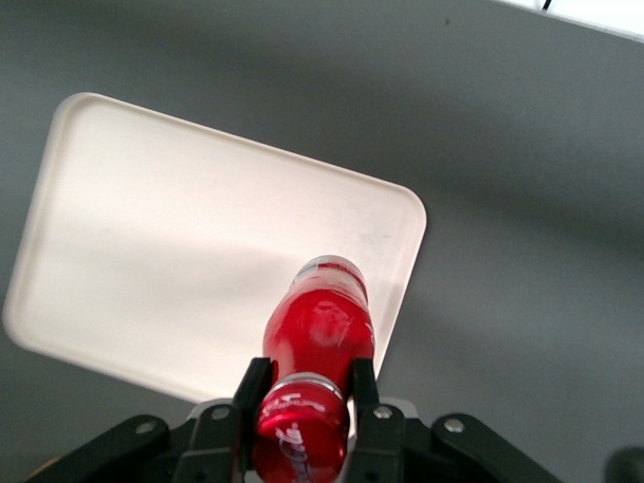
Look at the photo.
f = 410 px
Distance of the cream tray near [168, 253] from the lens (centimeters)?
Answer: approximately 41.8 cm
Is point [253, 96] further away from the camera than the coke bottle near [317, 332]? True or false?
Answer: true
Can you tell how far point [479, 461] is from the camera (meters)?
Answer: approximately 0.087 m
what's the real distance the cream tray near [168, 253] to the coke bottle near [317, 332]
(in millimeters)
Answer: approximately 301 mm
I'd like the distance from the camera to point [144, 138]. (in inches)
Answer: approximately 16.3 in
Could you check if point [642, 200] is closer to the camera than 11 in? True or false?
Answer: false
